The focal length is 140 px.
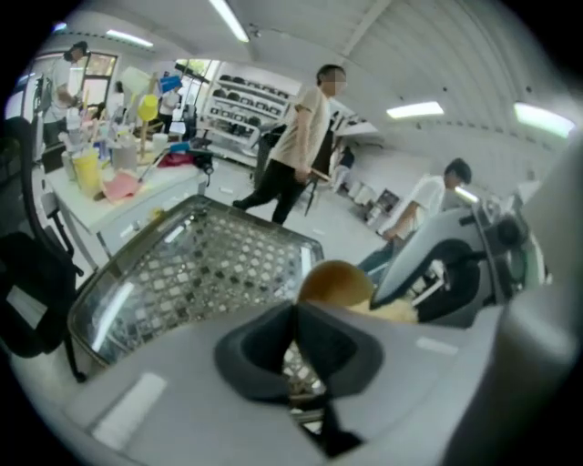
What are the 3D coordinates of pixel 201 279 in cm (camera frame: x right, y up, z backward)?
(-22.2, -11.5, -28.9)

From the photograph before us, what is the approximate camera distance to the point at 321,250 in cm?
58.2

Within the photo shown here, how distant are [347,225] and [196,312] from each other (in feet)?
9.675

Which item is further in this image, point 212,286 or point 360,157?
point 360,157

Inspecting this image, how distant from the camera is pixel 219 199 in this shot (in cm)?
159.4

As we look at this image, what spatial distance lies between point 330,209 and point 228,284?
302.4cm

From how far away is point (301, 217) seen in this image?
2193 mm

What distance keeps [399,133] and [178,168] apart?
14.025 feet

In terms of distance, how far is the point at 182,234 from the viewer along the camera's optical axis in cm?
35.0

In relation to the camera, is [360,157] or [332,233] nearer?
[332,233]

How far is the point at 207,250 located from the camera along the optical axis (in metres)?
0.355

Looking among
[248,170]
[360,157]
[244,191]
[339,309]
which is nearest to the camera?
[339,309]

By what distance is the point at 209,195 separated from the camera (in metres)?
1.577

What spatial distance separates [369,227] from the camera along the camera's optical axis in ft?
11.326

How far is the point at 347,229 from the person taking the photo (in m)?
2.628

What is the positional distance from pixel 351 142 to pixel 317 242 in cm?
582.4

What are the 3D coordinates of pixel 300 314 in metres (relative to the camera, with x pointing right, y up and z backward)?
(0.006, -0.063, -0.095)

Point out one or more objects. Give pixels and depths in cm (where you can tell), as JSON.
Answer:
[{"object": "mesh basket", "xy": [210, 265]}, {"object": "bowl", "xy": [334, 280], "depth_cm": 13.9}, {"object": "cluttered table", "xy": [109, 181]}]
